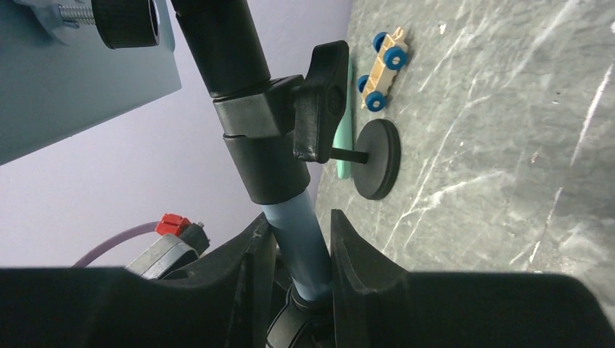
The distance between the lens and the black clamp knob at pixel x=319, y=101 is 98 millimeters.
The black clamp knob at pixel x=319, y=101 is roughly 18 millimeters across.
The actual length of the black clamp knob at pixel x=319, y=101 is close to 39 millimeters.
